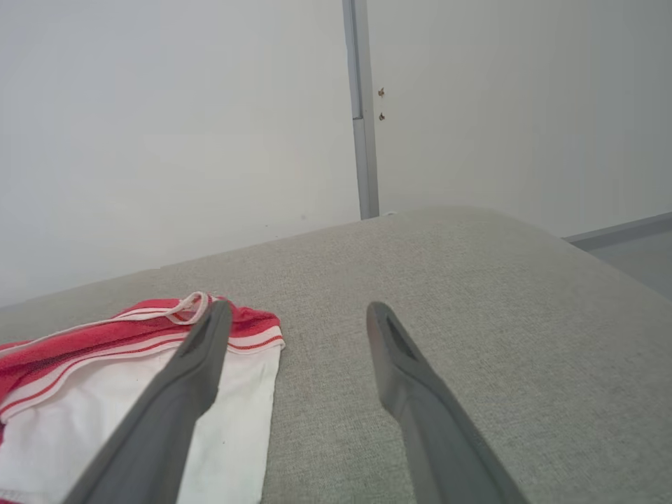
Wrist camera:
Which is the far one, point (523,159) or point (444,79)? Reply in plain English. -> Point (523,159) is deeper.
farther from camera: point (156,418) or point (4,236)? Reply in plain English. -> It's point (4,236).
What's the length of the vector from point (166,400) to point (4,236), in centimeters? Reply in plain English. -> Around 57.8 cm.
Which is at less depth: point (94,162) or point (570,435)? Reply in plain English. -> Point (570,435) is closer to the camera.
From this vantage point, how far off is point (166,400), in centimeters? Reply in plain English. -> Its depth is about 6.8 cm.
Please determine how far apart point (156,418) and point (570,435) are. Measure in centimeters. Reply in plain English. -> 19.1 cm
